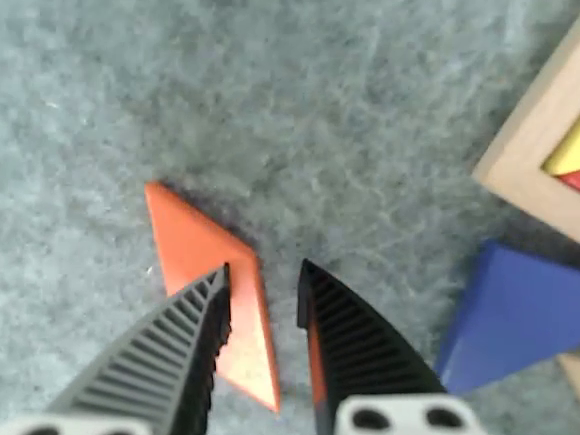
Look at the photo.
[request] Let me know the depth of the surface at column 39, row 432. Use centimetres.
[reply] 7.0
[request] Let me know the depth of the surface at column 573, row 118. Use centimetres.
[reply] 9.7
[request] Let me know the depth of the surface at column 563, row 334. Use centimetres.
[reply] 11.3
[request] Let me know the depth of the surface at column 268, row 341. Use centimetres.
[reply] 12.7
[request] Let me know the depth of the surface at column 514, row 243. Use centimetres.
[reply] 11.7
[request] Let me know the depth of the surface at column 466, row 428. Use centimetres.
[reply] 7.3
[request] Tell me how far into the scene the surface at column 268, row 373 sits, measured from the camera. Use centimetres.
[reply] 12.7
